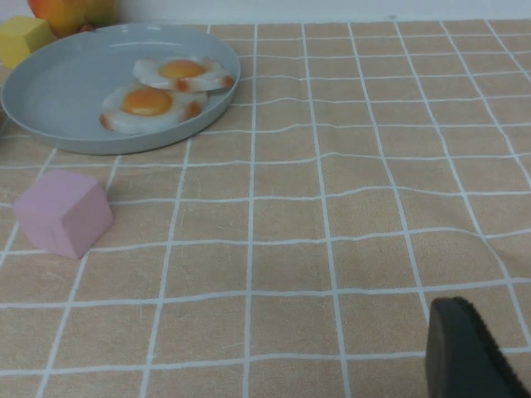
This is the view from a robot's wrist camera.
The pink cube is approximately 5.4 cm in width.
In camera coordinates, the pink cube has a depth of 27.9 cm.
